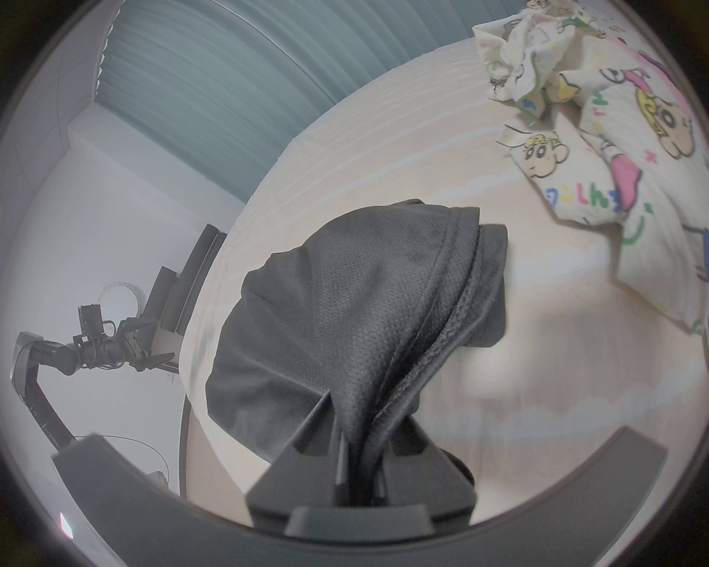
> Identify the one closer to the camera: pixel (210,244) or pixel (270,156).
pixel (270,156)
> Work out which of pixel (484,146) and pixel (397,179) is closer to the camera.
pixel (484,146)
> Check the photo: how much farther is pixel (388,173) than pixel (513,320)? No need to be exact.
114 millimetres
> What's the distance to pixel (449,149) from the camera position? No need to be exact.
150 millimetres
